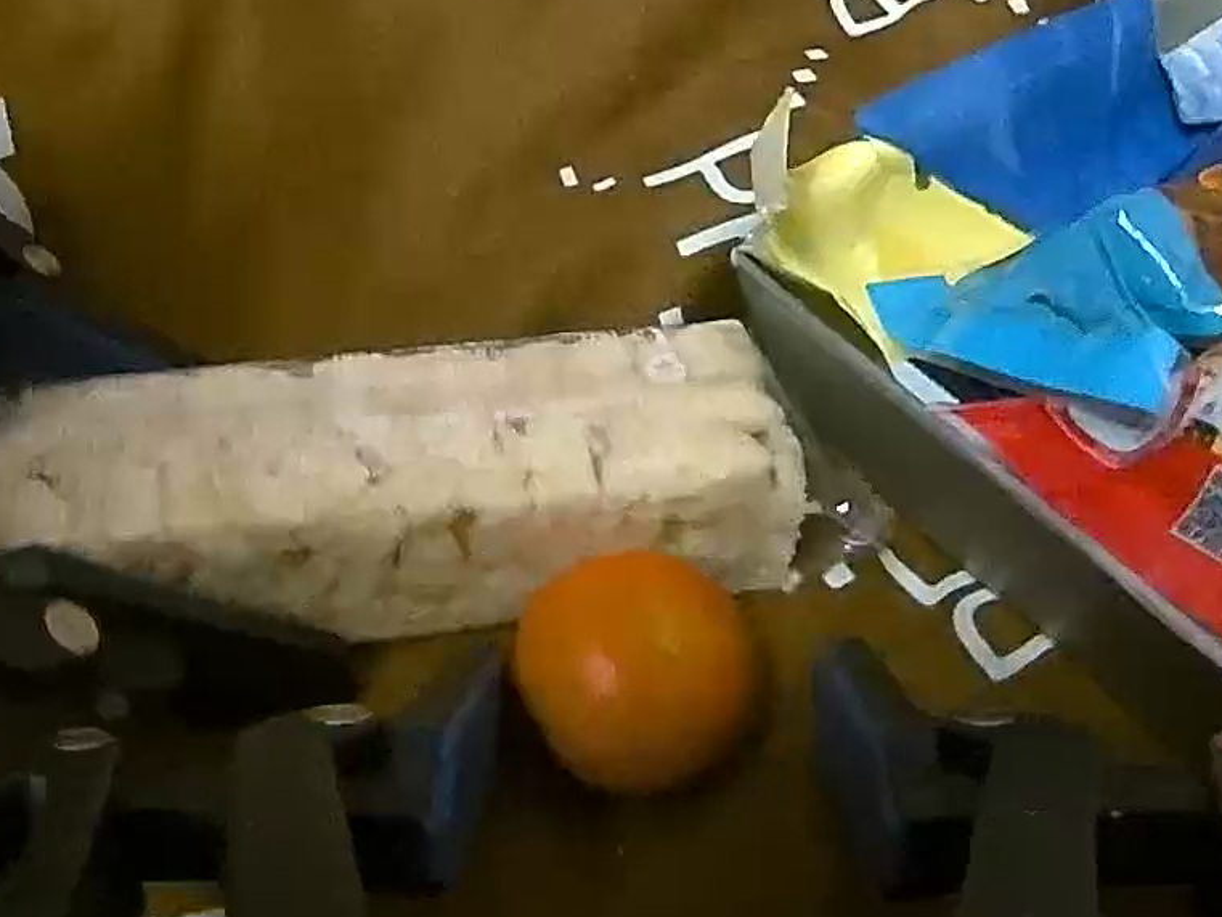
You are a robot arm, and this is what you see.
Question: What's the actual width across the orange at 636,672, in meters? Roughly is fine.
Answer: 0.03 m

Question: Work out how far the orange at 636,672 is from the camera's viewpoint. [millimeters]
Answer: 147 mm

